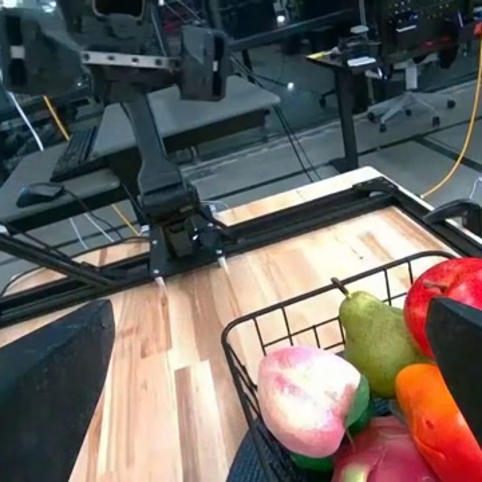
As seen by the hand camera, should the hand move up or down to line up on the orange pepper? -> down
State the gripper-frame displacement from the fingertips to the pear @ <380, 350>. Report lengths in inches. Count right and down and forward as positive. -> (4.1, 5.7, 7.6)
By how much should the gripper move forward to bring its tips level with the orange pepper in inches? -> 4.1
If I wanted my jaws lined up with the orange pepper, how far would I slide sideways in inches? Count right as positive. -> 4.5
